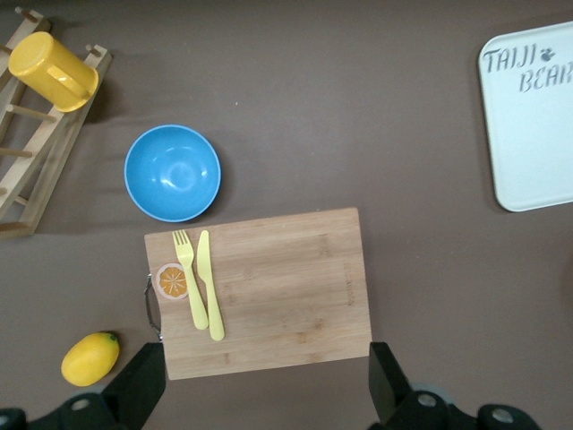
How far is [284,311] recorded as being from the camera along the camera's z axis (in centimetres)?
54.0

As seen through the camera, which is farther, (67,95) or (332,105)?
(332,105)

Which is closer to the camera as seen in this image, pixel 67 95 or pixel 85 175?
pixel 67 95

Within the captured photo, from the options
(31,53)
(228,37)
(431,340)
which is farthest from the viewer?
(431,340)

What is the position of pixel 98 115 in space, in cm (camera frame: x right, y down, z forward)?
(-29.1, -15.9, 52.6)

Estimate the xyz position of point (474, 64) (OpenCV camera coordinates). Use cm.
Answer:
(28.3, -23.5, 52.4)

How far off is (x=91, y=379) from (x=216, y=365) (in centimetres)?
18.1

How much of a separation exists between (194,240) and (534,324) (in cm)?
56.1

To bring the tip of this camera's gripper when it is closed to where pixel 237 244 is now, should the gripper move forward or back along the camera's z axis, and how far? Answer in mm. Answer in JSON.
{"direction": "forward", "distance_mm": 367}

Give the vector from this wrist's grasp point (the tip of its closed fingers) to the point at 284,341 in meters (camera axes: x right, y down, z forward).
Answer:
(0.002, 0.131, 0.380)

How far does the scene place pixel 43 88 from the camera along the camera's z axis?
1.401ft

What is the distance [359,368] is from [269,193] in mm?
319

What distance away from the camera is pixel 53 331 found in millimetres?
555

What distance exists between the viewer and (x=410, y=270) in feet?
1.808

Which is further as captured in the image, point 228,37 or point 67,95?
point 228,37

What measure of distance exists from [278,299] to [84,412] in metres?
0.447

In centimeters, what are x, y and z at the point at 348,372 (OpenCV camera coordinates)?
(9.7, 25.0, 56.4)

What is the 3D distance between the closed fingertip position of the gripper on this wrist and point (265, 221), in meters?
0.370

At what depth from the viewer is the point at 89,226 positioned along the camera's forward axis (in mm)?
541

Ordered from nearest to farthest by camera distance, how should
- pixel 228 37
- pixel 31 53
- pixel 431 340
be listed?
pixel 31 53, pixel 228 37, pixel 431 340

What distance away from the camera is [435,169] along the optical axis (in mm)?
538

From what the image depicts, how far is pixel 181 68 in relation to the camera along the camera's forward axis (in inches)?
20.54

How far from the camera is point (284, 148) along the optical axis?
0.534 metres

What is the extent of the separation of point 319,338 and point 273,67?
16.63 inches

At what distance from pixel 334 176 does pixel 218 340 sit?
315 mm

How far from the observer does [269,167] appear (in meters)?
0.536

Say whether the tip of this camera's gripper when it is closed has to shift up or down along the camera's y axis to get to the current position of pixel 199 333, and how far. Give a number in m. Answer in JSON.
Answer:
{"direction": "down", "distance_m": 0.118}
